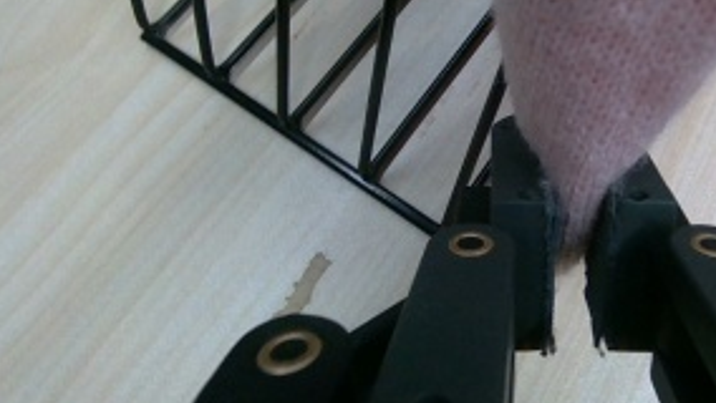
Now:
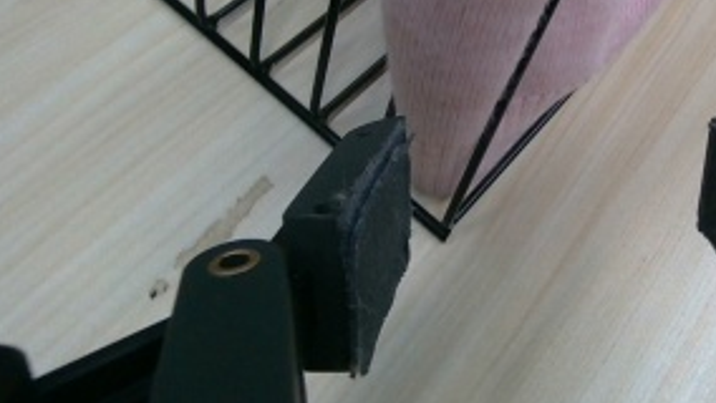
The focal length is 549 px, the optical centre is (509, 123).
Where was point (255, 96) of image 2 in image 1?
[290, 158]
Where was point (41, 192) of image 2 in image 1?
[71, 304]
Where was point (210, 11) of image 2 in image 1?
[218, 57]
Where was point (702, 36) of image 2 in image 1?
out of view
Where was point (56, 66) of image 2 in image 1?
[55, 148]
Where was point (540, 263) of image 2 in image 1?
hidden
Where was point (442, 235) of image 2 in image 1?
hidden
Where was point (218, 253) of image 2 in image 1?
on the gripper
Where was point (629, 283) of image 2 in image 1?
out of view
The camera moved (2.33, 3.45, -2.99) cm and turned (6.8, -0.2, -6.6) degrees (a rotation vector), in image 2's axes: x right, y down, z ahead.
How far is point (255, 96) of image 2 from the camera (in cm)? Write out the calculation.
Same point in image 1: (290, 158)
Lens distortion: small
With the camera's turn undone = (290, 158) rotated by (-6.8, 0.2, 6.6) degrees = (283, 198)
Parallax in y = 198 - 96 = 102 px
Pixels from centre = 198 - 123 = 75 px
Depth = (focal length * move down - pixels from centre * move ahead) / parallax = (549 * 3.45 - 75 * (-2.99)) / 102 = (1894.05 - (-224.25)) / 102 = 2118.3 / 102 = 20.8 cm
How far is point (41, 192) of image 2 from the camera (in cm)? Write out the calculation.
Same point in image 1: (71, 304)
Lens distortion: small
With the camera's turn undone = (71, 304) rotated by (-6.8, 0.2, 6.6) degrees = (33, 324)
Parallax in y = 324 - 192 = 132 px
Pixels from centre = 324 - 123 = 201 px
Depth = (focal length * move down - pixels from centre * move ahead) / parallax = (549 * 3.45 - 201 * (-2.99)) / 132 = (1894.05 - (-600.99)) / 132 = 2495.04 / 132 = 18.9 cm
